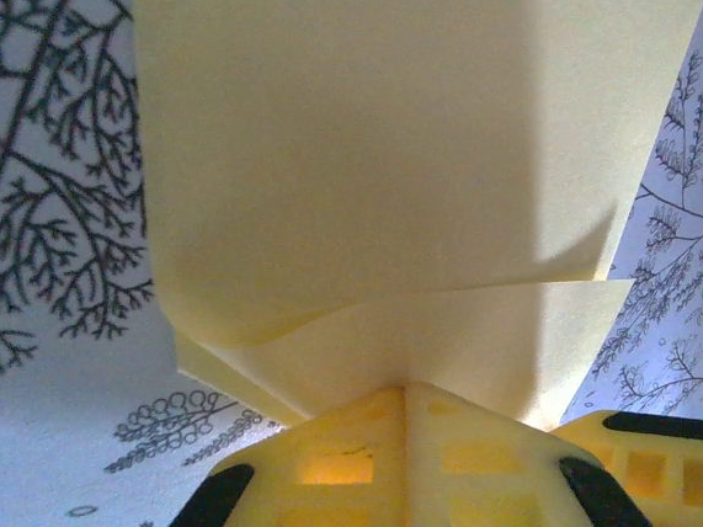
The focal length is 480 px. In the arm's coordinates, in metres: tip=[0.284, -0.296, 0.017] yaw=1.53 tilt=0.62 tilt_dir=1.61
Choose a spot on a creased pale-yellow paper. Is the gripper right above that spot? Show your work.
Creased pale-yellow paper: at (399, 115)
Where the gripper would land: (402, 403)
Gap right in the image ≈ -0.001 m
Gap up in the image ≈ 0.057 m
Image right, in the arm's axes = (cos(yaw), sin(yaw)) = (cos(1.53), sin(1.53)) = (0.041, 0.999)
Image up, in the arm's axes = (-sin(yaw), cos(yaw)) = (-0.999, 0.041)
Move = gap right × image right + gap up × image up = -0.001 × (0.041, 0.999) + 0.057 × (-0.999, 0.041) = (-0.057, 0.001) m
Target = tip + move = (0.284, -0.296) + (-0.057, 0.001) = (0.227, -0.295) m
Distance to move = √((-0.057)² + 0.001²) = 0.057 m
Lined up (within 0.02 m)? 0.057 ≥ 0.02, so no
